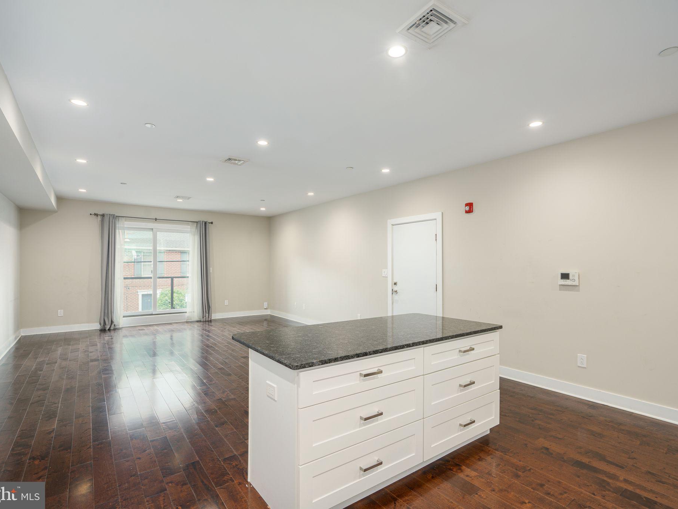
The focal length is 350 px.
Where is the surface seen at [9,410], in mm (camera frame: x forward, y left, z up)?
(3168, 2951, -1400)

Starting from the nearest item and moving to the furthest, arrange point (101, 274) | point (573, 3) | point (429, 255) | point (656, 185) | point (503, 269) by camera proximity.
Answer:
1. point (573, 3)
2. point (656, 185)
3. point (503, 269)
4. point (429, 255)
5. point (101, 274)

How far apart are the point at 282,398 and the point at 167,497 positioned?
3.17ft

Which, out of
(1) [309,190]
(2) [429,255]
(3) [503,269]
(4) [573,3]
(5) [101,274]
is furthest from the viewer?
(5) [101,274]

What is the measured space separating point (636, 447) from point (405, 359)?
6.48 ft

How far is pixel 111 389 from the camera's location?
3741 millimetres

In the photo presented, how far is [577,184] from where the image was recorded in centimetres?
351

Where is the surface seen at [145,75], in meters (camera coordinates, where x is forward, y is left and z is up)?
(2.37, 1.31, 1.21)

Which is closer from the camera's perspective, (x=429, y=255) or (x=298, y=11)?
(x=298, y=11)

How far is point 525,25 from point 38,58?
289cm

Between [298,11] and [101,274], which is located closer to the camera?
[298,11]

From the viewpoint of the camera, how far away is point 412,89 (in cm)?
256

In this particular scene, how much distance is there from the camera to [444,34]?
1924 mm

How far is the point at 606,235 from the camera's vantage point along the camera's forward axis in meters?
3.31

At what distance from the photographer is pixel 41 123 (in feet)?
10.4

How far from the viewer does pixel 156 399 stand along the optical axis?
3.44 metres

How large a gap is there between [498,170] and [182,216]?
22.6ft

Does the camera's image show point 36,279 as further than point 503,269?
Yes

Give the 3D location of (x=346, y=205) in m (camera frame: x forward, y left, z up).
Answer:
(6.68, -0.15, 0.93)

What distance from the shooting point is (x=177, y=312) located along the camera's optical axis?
26.9 ft

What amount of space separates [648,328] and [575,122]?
1938mm

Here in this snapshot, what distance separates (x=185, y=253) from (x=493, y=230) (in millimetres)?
6964

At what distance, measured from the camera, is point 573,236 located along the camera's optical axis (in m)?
3.54
